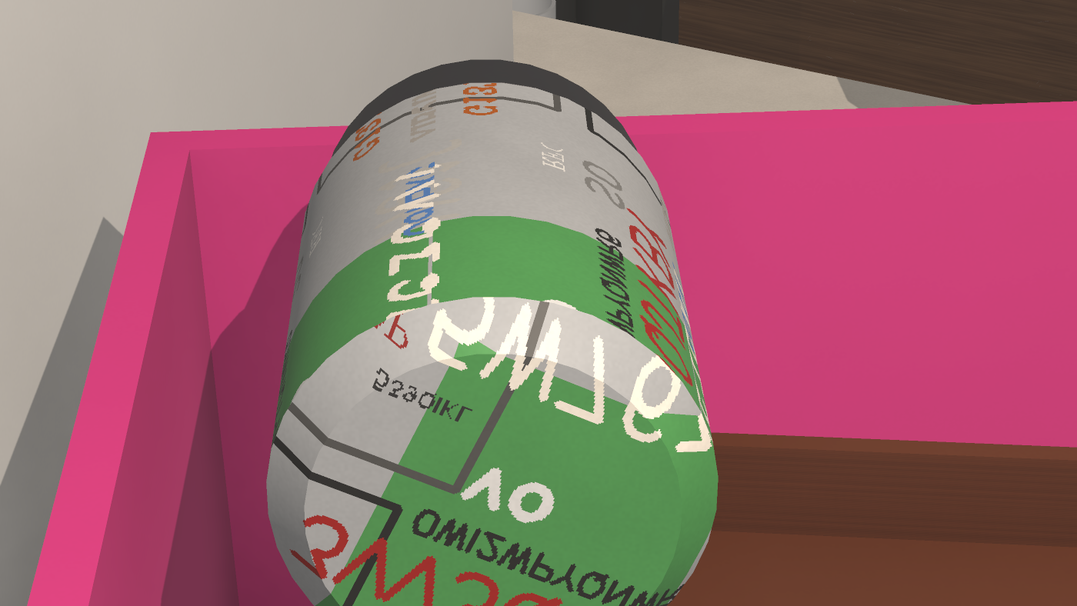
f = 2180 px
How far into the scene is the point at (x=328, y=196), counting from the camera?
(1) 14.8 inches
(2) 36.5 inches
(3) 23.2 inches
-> (1) 14.8 inches
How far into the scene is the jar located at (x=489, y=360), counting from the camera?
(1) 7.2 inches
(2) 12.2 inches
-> (2) 12.2 inches
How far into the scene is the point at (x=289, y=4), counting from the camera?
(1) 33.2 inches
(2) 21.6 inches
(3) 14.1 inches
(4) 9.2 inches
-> (2) 21.6 inches
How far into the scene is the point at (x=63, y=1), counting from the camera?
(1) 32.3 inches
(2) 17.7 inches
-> (2) 17.7 inches
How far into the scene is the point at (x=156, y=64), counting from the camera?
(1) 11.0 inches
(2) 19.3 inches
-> (2) 19.3 inches
